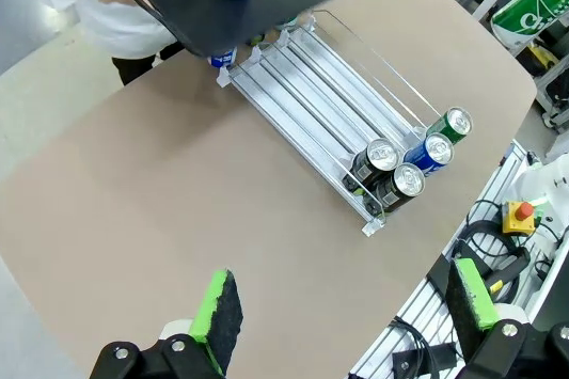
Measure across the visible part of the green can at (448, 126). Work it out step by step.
Real span ≈ 4.7 cm
Opposite edges: (441, 117), (460, 139)
Span in the image = √((460 - 441)² + (139 - 117)²) = 29 px
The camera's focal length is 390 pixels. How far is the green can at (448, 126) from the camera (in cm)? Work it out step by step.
Distance from the camera = focal length · real span / span in the image = 390 · 4.7 / 29 = 63.2 cm
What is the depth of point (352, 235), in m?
0.63
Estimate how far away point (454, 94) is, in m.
0.82
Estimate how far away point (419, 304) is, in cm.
76.8
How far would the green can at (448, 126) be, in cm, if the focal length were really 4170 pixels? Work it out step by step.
Distance from the camera = focal length · real span / span in the image = 4170 · 4.7 / 29 = 675.8 cm
